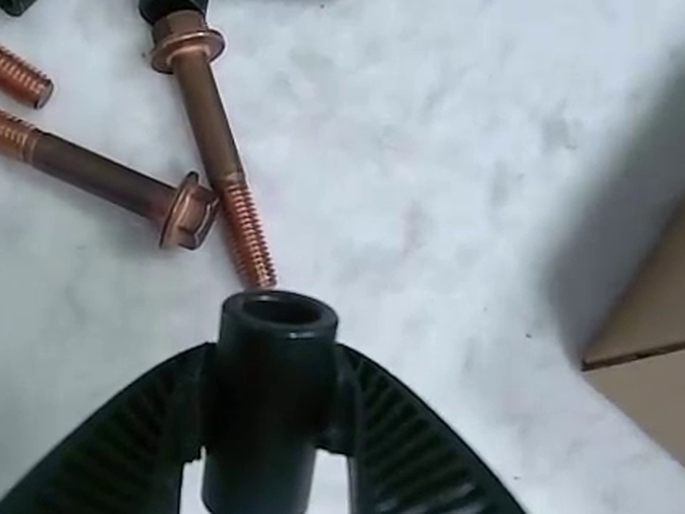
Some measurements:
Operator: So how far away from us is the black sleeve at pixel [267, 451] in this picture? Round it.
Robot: 5 inches
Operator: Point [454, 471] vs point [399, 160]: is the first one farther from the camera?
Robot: no
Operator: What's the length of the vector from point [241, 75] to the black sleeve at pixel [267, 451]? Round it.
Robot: 5 inches
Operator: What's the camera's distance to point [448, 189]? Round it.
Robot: 8 inches
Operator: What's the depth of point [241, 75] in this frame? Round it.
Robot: 8 inches
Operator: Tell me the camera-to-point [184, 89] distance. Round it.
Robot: 7 inches
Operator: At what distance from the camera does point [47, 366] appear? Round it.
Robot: 6 inches
